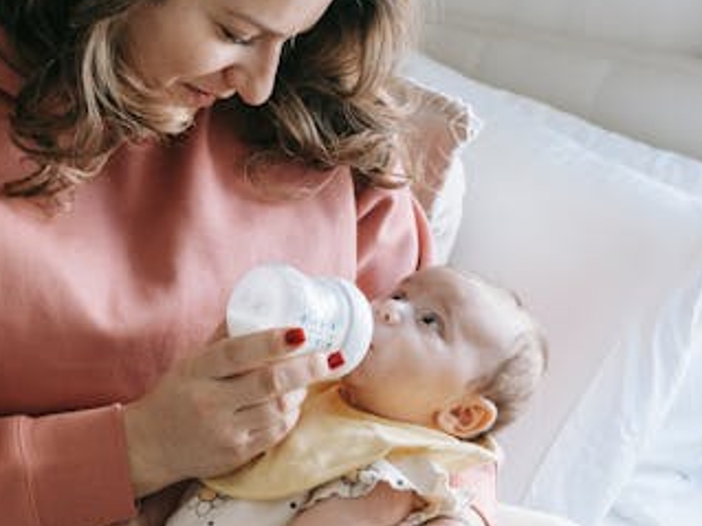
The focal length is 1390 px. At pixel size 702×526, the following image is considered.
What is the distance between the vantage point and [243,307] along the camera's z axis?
105 centimetres

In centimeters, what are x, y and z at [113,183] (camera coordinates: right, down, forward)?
(-21, -7, 120)

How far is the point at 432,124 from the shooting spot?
4.85ft

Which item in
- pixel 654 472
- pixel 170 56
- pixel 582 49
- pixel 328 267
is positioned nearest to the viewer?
pixel 170 56

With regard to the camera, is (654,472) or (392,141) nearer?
(392,141)

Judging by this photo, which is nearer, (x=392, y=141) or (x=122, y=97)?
(x=122, y=97)

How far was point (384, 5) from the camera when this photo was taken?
4.01 ft

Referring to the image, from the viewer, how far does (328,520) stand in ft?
3.59

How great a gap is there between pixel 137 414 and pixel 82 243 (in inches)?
6.6

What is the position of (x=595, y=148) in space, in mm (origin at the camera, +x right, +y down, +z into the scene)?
(305, -143, 1750)

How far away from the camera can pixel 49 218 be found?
113 centimetres

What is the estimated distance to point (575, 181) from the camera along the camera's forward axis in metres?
1.60

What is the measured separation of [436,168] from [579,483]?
1.19 ft

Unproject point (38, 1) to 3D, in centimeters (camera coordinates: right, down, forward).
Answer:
(-25, -21, 110)

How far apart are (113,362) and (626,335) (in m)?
0.58

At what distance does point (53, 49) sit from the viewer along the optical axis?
3.66 feet

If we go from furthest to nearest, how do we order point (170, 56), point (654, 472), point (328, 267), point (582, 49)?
1. point (582, 49)
2. point (654, 472)
3. point (328, 267)
4. point (170, 56)

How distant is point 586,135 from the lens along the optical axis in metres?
1.77

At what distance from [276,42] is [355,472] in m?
0.35

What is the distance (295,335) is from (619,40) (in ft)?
3.73

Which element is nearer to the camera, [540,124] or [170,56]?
[170,56]

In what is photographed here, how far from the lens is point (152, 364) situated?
1186mm

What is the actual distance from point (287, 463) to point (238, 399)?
103 mm
